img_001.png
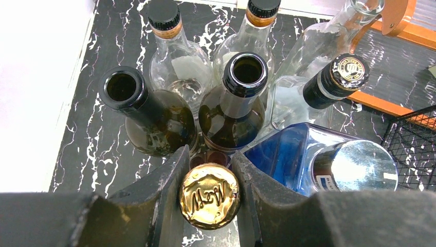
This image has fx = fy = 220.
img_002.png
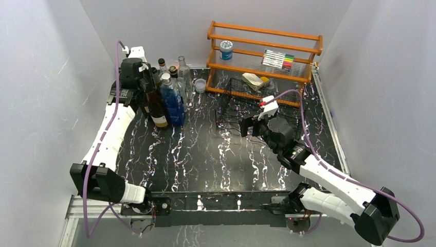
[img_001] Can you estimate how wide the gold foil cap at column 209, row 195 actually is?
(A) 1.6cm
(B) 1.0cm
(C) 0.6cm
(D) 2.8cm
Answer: (D) 2.8cm
